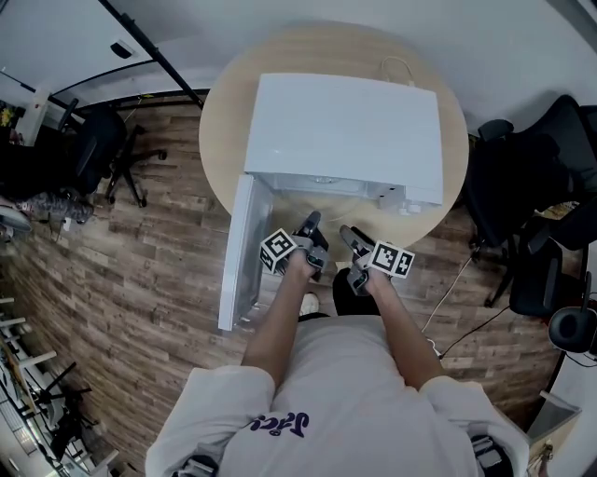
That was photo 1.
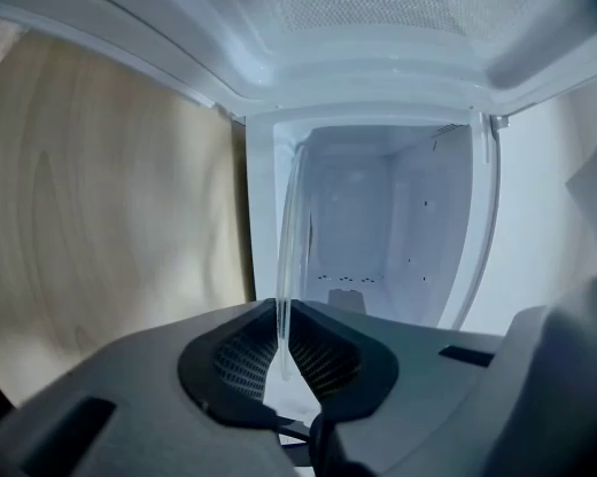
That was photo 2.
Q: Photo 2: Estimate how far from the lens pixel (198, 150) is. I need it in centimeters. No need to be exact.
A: 11 centimetres
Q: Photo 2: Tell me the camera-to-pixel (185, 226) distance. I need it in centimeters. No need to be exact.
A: 11 centimetres
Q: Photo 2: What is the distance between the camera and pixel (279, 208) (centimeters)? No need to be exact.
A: 16 centimetres
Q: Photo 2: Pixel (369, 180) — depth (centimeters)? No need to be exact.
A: 36 centimetres
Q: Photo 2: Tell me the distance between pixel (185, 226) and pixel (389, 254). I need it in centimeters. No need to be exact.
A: 40 centimetres
